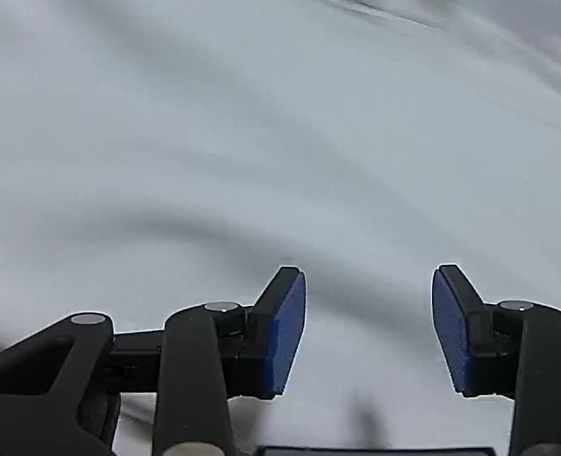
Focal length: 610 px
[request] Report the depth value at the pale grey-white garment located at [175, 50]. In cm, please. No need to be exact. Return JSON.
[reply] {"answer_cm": 28}
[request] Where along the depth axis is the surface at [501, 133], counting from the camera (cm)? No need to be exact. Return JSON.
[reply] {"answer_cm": 38}
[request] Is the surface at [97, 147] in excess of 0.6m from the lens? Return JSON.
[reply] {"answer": false}
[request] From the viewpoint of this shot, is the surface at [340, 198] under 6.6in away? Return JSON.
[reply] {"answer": false}
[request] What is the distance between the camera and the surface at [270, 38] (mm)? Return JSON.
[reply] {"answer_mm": 337}
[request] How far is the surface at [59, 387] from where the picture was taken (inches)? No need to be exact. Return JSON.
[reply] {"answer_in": 3}
